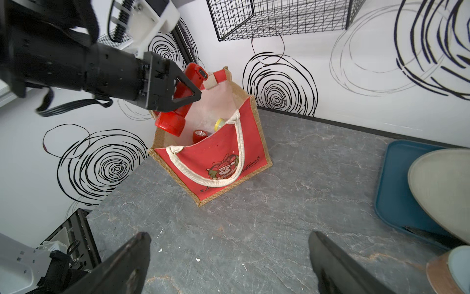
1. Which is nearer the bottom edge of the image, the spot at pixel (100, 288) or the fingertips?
the spot at pixel (100, 288)
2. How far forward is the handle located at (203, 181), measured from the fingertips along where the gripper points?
roughly 22.1 cm
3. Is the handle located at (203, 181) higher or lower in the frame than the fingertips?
higher
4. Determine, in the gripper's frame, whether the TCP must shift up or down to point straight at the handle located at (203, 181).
down
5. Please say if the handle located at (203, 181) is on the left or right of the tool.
left
